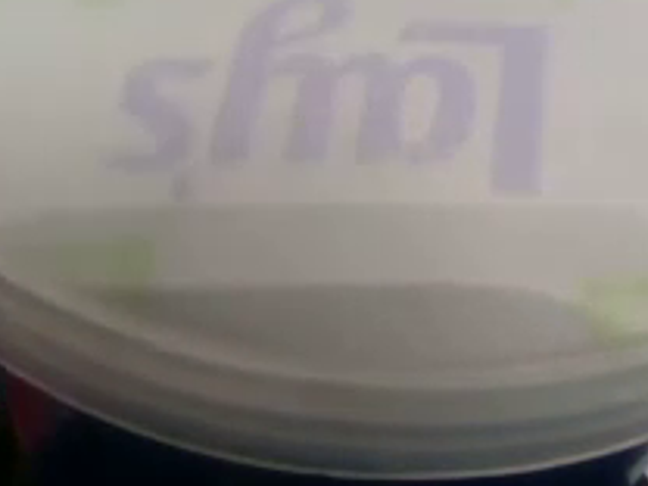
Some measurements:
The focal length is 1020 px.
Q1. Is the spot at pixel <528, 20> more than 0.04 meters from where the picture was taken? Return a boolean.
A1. true

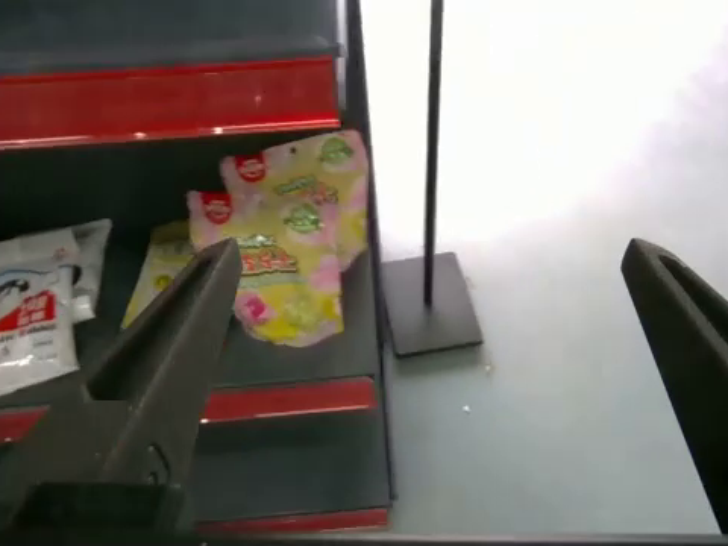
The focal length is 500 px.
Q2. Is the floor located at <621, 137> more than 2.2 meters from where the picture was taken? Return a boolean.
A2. false

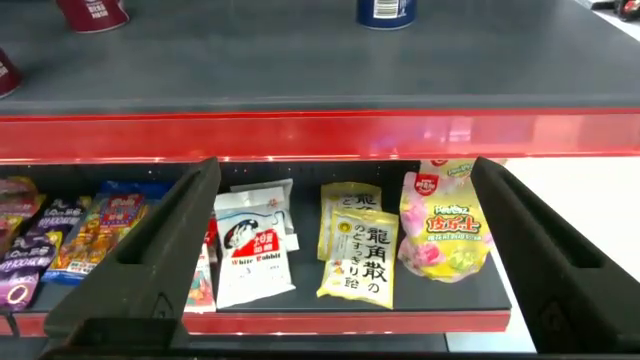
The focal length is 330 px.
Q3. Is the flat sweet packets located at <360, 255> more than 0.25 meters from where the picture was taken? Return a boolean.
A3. true

